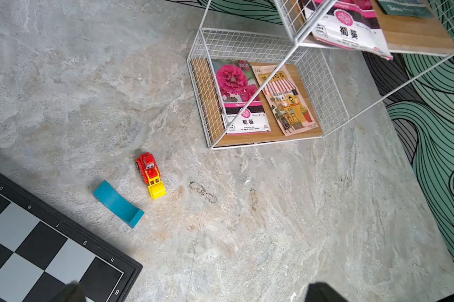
Would a 50 cm forward shift leave the gripper's fingertips short of the red-yellow toy vehicle? No.
Tell me: which way should the gripper move sideways to avoid the red-yellow toy vehicle, left or right? Right.
